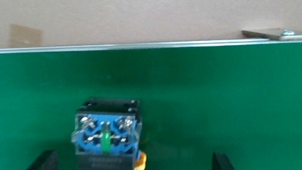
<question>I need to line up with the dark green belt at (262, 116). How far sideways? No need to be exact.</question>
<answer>Lining my fingers up with the dark green belt at (262, 116) takes a sideways move of 8 cm right.</answer>
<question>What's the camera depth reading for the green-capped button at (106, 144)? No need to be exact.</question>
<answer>Relative to the camera, the green-capped button at (106, 144) sits at a depth of 14 cm.</answer>
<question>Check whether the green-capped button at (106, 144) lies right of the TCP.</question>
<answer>No</answer>
